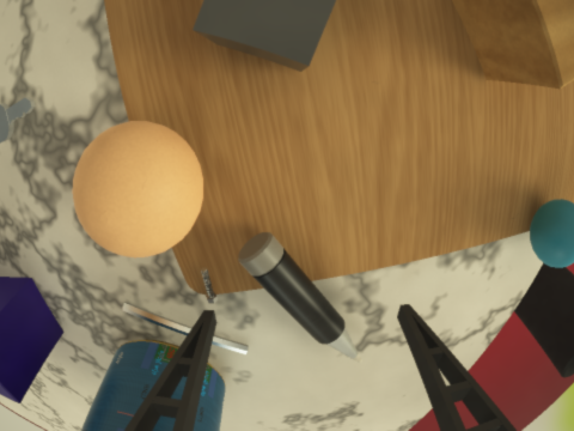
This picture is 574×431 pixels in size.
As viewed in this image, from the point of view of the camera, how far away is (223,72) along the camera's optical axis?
8.9cm

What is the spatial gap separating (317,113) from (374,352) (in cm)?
13.4

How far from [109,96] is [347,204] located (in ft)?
0.333

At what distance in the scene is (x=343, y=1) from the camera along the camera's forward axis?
7.9 cm

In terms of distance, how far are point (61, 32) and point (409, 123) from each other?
0.143 meters

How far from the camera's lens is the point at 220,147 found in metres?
0.101

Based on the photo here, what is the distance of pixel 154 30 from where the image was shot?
8.1 centimetres

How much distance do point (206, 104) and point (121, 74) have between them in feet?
0.118

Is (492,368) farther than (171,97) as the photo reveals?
Yes

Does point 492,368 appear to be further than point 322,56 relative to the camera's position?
Yes

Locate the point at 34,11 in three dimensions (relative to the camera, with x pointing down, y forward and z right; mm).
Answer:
(-88, 70, -109)

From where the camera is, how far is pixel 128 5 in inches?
2.98

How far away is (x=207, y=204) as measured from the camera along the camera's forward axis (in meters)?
0.110

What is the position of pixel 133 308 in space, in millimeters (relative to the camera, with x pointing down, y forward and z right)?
(48, 131, -79)

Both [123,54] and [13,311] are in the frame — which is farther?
[13,311]

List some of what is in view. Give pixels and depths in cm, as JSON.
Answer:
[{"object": "key", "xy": [6, 119], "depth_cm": 8.6}, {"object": "ball", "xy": [138, 189], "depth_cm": 6.5}, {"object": "marker", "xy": [295, 292], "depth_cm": 10.9}, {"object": "block", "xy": [267, 28], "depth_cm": 5.9}, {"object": "cube", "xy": [536, 38], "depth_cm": 5.1}, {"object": "bolt", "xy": [208, 286], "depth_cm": 12.3}]

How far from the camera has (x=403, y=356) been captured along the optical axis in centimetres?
15.5

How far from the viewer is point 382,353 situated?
0.502 feet
